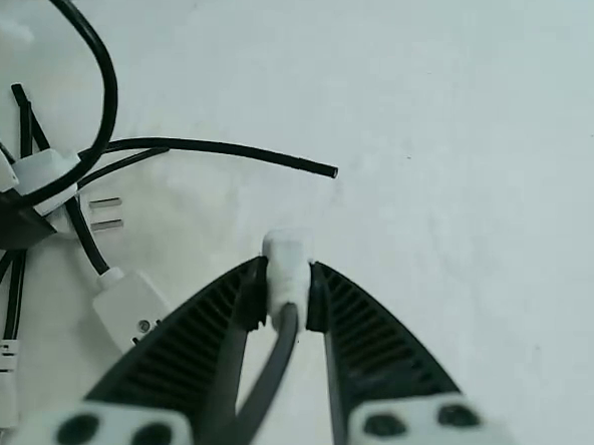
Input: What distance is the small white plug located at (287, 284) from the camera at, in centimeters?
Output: 12
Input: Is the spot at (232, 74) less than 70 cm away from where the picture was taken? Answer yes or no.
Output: yes
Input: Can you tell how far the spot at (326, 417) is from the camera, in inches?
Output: 9
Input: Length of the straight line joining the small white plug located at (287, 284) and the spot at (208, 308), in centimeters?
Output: 2
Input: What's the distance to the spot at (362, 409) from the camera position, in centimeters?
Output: 8
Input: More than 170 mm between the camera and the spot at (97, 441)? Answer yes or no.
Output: no
